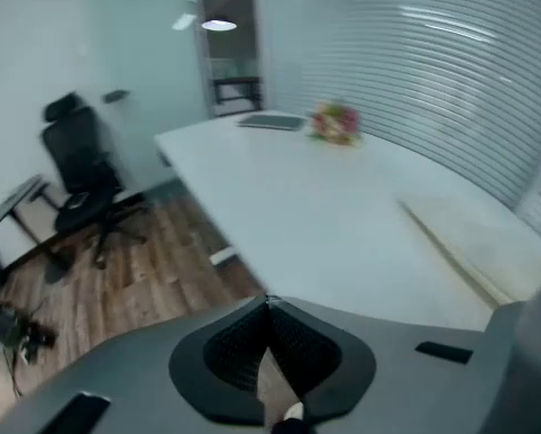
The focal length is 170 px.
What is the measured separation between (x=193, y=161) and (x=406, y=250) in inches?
16.46

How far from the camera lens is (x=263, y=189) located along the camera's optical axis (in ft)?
0.90

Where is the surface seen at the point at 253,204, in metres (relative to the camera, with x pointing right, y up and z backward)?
(-0.025, 0.019, -0.244)

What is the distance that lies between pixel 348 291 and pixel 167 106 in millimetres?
1785

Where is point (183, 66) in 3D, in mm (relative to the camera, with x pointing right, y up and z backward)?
(-754, 1314, -1073)

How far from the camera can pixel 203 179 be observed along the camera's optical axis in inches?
11.09

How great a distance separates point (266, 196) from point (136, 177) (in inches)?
68.19

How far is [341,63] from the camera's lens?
472mm

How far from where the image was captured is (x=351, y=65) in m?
0.45

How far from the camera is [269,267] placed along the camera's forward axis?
171mm

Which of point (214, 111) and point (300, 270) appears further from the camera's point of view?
point (214, 111)

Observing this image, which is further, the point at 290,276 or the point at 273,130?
the point at 273,130

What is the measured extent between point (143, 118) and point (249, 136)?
1354mm

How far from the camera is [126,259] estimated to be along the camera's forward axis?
3.413 feet

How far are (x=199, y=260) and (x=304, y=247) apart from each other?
1.09 metres

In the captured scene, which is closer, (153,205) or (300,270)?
(300,270)

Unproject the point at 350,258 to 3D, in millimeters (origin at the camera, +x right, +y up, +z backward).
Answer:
(96, -49, -190)

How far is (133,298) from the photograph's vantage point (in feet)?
2.77

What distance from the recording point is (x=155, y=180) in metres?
1.51

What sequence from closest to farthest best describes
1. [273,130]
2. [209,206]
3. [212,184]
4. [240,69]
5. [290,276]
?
1. [290,276]
2. [209,206]
3. [212,184]
4. [273,130]
5. [240,69]

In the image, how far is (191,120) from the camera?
4.672ft

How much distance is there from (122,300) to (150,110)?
1.50m

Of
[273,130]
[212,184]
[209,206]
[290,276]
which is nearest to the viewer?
[290,276]
